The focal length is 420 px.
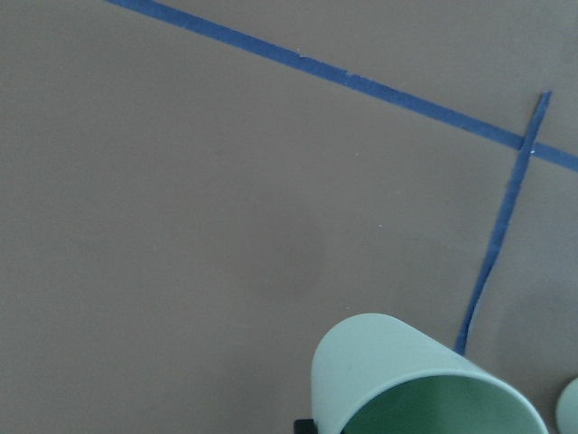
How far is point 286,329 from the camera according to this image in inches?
11.01

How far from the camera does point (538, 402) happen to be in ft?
0.974

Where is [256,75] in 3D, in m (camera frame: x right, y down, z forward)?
(-0.021, -0.093, 0.272)

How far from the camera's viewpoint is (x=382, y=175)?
282mm

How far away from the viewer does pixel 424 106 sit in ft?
0.927

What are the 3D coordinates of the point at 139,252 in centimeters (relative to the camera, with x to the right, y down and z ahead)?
(-9.6, 2.2, 27.0)

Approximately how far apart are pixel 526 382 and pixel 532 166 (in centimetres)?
15.2

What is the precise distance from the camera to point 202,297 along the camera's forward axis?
10.81 inches

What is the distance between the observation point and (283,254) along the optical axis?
278mm

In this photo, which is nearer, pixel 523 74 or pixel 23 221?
pixel 23 221

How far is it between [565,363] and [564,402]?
0.027 meters

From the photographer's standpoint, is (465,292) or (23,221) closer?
(23,221)

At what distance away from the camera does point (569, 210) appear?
11.55 inches

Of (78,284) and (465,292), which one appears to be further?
(465,292)

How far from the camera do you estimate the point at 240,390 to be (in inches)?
10.96

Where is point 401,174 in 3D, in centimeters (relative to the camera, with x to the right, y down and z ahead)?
(7.6, -3.0, 28.3)

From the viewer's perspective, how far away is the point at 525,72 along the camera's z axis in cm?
28.8

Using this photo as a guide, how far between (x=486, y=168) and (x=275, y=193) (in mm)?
146

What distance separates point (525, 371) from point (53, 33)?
0.386m

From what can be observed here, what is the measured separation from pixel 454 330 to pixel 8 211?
30.2 cm

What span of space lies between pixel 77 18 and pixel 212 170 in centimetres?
12.5
